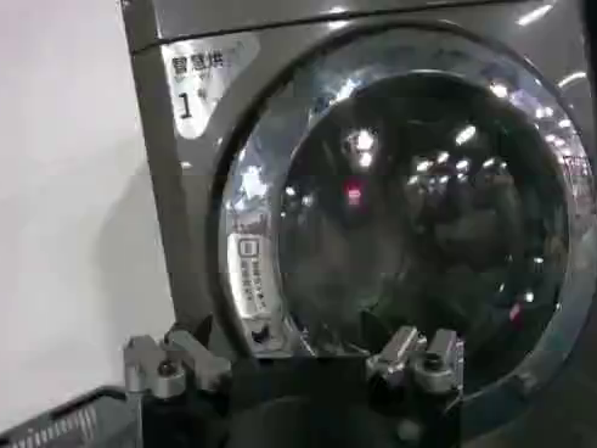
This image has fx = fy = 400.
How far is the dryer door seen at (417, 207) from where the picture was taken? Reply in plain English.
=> From the viewpoint of this photo, the dryer door seen at (417, 207) is 57.5 cm away.
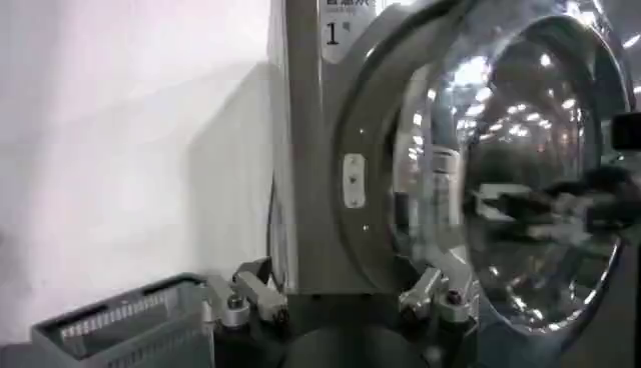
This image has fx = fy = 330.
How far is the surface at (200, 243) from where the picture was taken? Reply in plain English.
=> From the viewpoint of this photo, the surface at (200, 243) is 104.7 cm away.
